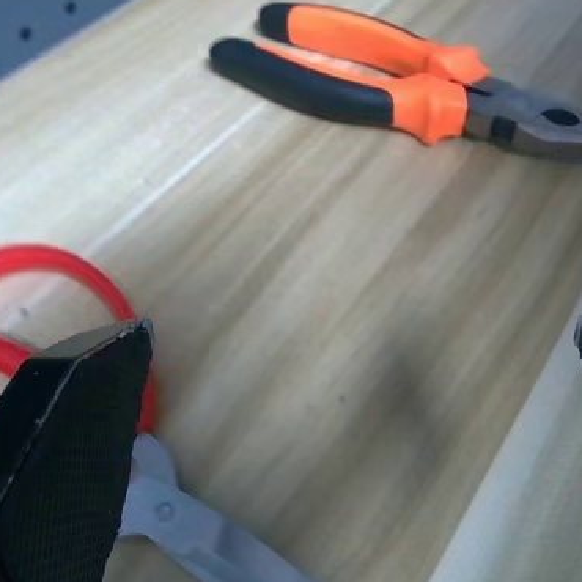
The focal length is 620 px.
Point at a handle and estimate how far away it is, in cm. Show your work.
Location: (349, 35)
Endpoints: (368, 65), (381, 21)
Apparent size = √((381 - 368)² + (65 - 21)²) = 46 px
True size ≈ 1.8 cm
Distance from the camera = focal length × true size / apparent size = 620 × 1.8 / 46 = 24.3 cm
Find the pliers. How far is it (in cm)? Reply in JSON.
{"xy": [441, 95], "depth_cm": 22.4}
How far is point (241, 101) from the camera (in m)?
0.258
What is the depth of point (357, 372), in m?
0.189
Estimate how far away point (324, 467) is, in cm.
17.2
